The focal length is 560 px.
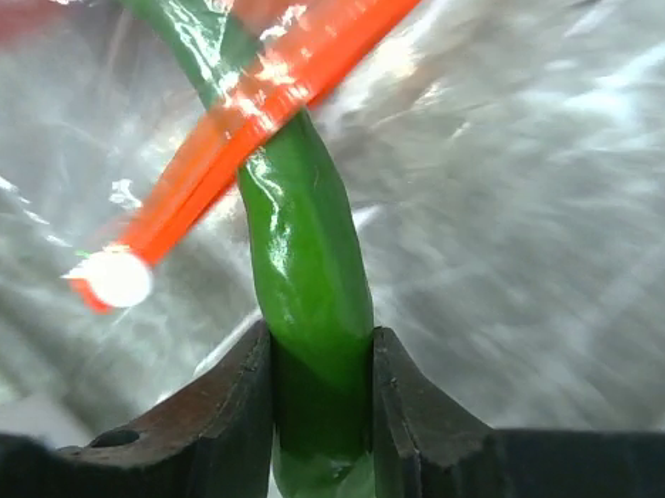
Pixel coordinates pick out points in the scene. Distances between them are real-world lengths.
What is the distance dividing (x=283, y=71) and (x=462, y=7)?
0.09 m

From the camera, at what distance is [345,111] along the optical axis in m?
0.19

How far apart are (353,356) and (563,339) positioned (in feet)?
0.32

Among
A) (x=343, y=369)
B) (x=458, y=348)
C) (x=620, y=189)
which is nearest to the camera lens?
(x=343, y=369)

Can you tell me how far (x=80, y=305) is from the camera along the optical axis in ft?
0.75

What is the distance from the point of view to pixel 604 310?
186 millimetres

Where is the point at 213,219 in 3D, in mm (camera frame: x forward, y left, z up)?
(210, 44, 11)

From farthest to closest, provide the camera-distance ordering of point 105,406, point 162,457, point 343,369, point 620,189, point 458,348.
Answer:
point 105,406, point 458,348, point 620,189, point 343,369, point 162,457

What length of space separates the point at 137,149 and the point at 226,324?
7.4 centimetres

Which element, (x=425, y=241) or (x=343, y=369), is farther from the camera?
(x=425, y=241)

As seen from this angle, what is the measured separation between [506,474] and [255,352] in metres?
0.09

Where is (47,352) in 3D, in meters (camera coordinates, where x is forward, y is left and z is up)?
(0.238, 0.121, -0.044)

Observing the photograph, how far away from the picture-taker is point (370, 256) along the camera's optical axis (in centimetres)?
20.0

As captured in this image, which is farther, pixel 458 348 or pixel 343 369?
pixel 458 348

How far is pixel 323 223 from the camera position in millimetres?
124

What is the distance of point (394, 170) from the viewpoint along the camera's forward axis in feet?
0.63

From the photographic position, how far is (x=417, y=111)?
0.19m

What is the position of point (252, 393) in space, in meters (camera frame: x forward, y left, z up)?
(0.097, 0.014, -0.025)

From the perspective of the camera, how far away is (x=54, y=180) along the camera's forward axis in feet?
0.73

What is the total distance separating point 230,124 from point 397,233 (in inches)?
3.57

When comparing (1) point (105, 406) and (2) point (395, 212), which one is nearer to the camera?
(2) point (395, 212)

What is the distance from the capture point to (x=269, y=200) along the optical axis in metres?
0.12

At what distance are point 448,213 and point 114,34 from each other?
0.14 m
